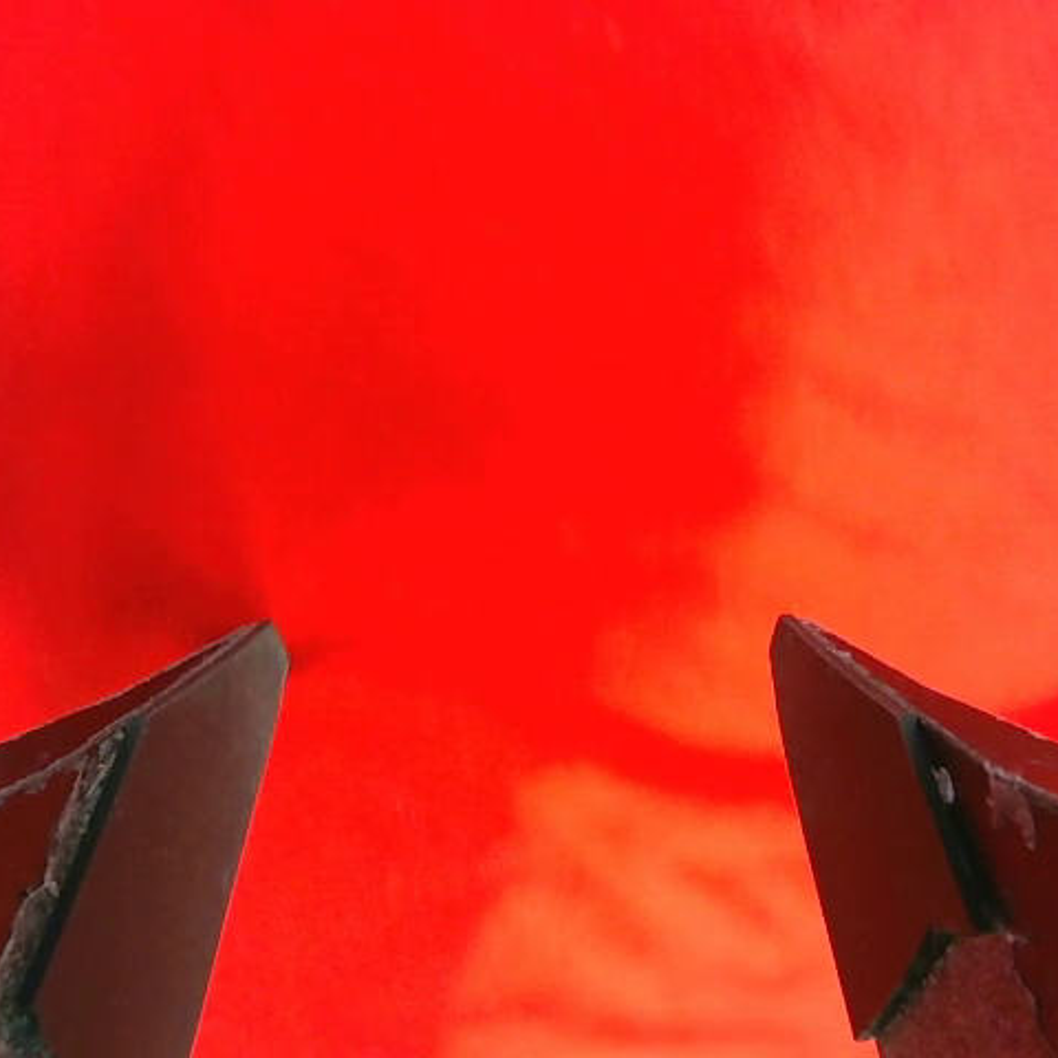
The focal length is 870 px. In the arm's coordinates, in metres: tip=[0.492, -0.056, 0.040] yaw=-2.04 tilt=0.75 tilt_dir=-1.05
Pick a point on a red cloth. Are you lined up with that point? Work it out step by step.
Red cloth: at (532, 347)
Where the gripper would land if lowered straight down: (468, 598)
Gap right in the picture ≈ 0.013 m
Gap up in the picture ≈ 0.048 m
Picture right, in the arm's axes = (cos(yaw), sin(yaw)) = (cos(-2.04), sin(-2.04)) = (-0.452, -0.892)
Picture up, in the arm's axes = (-sin(yaw), cos(yaw)) = (0.892, -0.452)
Move = gap right · picture right + gap up · picture up = 0.013 · (-0.452, -0.892) + 0.048 · (0.892, -0.452) = (0.037, -0.033) m
New position = tip + move = (0.492, -0.056) + (0.037, -0.033) = (0.529, -0.089) m
Distance to move = √(0.037² + (-0.033)²) = 0.050 m
Lined up (within 0.02 m)? 0.050 ≥ 0.02, so no
